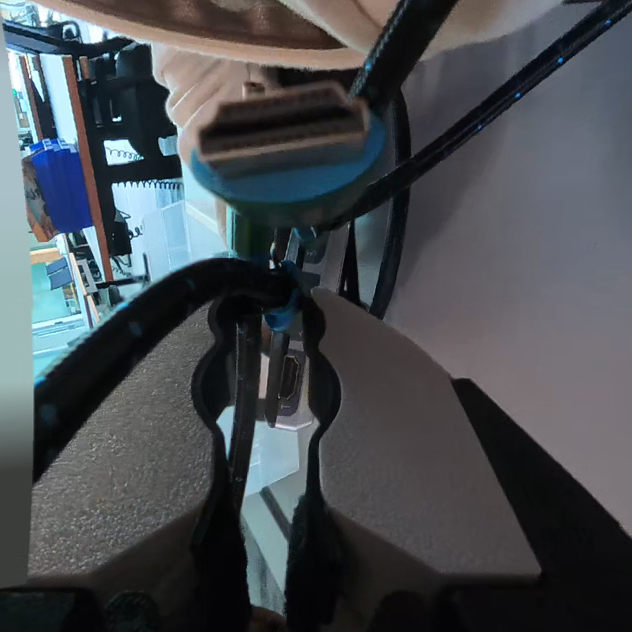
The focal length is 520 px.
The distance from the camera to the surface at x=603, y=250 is 0.216 metres.
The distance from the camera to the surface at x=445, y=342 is 0.314 metres.
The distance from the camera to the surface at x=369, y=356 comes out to 0.100 metres.
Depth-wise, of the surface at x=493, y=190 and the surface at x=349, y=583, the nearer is the surface at x=349, y=583.
